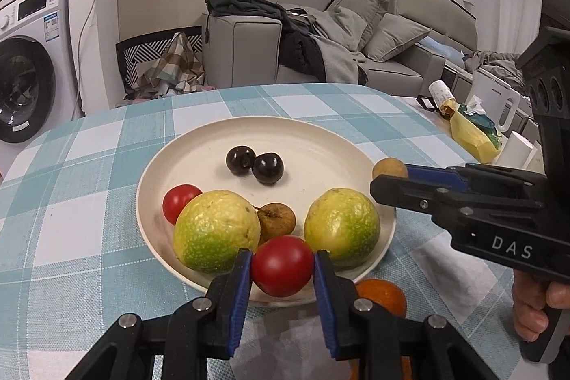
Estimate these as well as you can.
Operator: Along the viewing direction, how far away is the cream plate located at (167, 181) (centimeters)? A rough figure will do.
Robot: 19 cm
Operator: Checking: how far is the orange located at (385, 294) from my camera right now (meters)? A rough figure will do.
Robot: 0.11 m
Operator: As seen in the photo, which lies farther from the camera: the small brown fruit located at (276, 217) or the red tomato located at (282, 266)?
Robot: The small brown fruit
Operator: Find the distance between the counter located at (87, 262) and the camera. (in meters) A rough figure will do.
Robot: 0.14 m
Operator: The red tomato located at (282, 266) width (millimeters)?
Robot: 30 mm
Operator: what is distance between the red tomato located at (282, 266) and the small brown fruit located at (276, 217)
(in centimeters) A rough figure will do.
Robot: 5 cm
